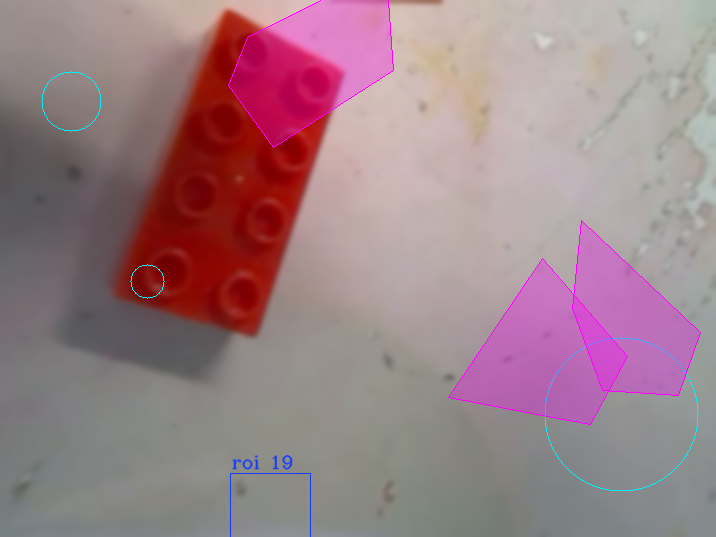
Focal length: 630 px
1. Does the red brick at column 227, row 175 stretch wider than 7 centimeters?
no
